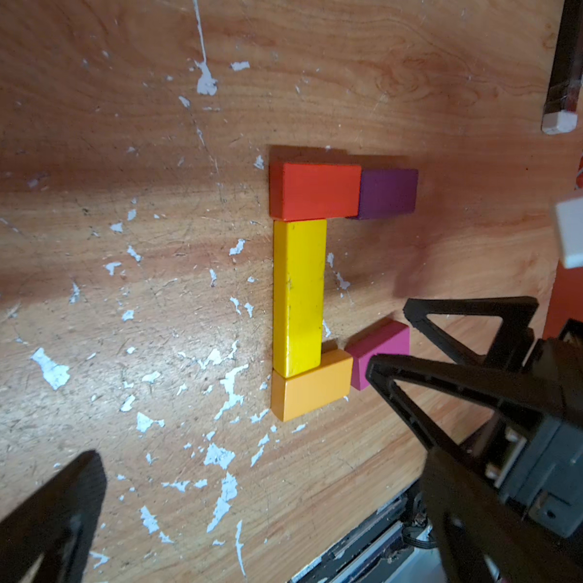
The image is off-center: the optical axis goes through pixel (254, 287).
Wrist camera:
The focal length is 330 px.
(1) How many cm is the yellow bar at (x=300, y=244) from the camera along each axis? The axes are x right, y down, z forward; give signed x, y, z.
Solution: [2.3, -2.1, 18.7]
